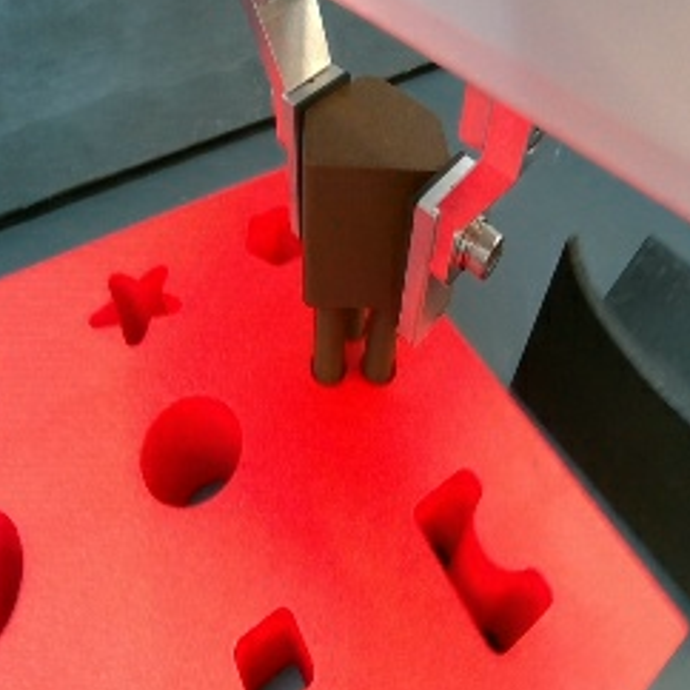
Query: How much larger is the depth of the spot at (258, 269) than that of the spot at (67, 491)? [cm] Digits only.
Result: 5.9
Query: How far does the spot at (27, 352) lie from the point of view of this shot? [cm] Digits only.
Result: 17.5
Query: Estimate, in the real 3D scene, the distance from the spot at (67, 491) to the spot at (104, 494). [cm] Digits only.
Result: 1.2
